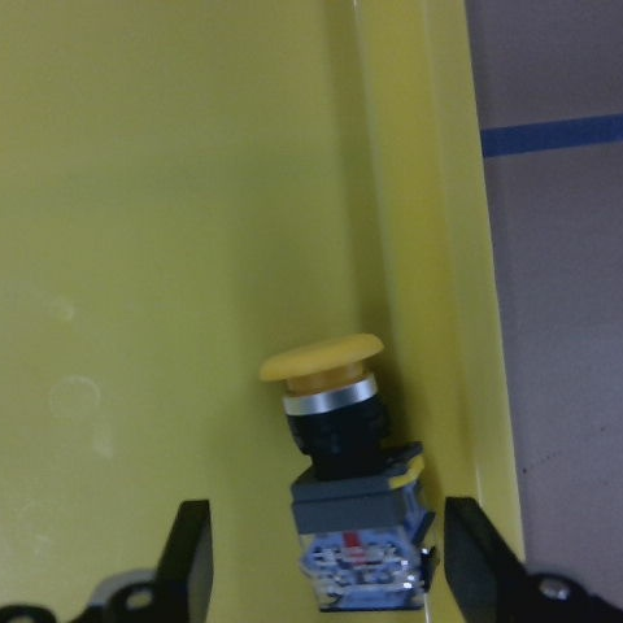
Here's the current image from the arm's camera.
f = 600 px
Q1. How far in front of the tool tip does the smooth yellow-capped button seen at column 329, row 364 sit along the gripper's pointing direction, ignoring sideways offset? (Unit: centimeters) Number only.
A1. 2.3

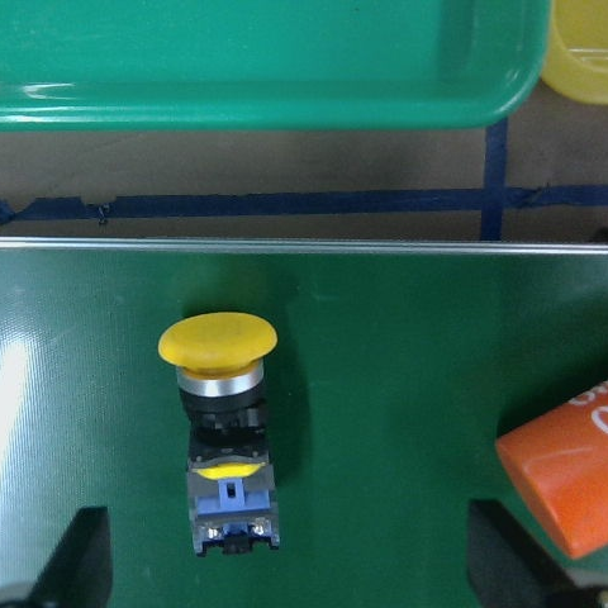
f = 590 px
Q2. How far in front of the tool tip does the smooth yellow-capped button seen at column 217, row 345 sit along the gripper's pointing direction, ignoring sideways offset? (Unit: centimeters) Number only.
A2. 4.2

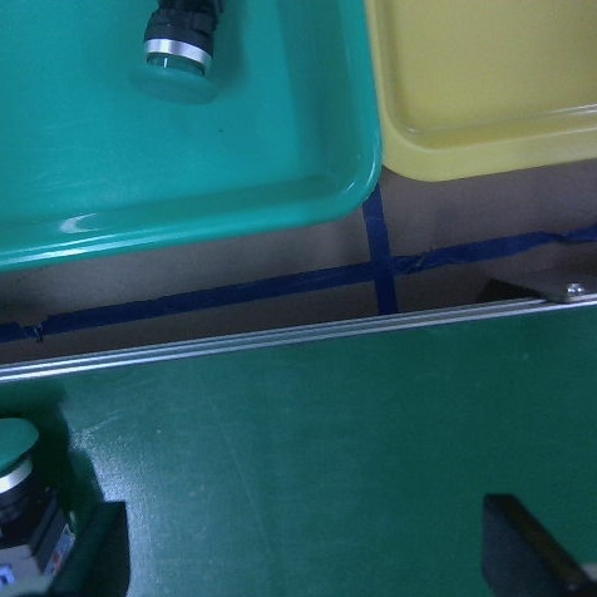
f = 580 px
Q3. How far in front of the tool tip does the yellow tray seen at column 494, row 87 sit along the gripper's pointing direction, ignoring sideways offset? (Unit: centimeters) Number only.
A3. 13.5

